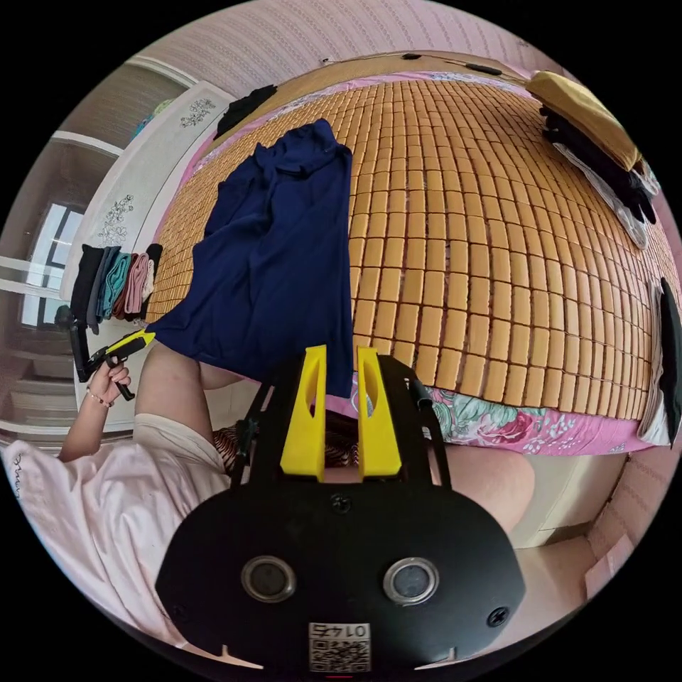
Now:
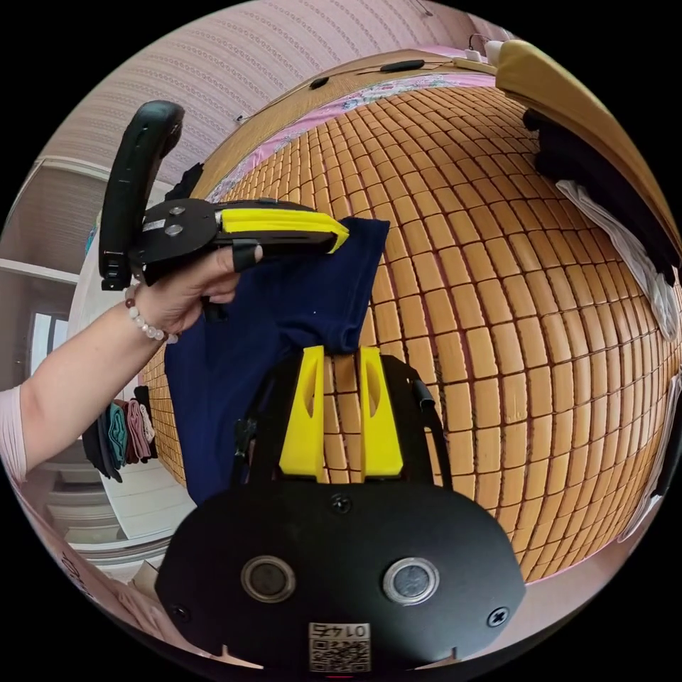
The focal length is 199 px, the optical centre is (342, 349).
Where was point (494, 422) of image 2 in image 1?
[510, 198]
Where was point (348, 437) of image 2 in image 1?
[412, 191]
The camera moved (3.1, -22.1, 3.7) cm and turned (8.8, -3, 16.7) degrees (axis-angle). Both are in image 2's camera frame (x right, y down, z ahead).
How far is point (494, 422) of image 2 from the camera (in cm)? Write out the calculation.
In image 1: (510, 198)
Lens distortion: too large to triangulate
Depth ~ 10.0 cm
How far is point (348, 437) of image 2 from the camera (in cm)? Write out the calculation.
In image 1: (412, 191)
Lens distortion: too large to triangulate
Depth ~ 14.6 cm
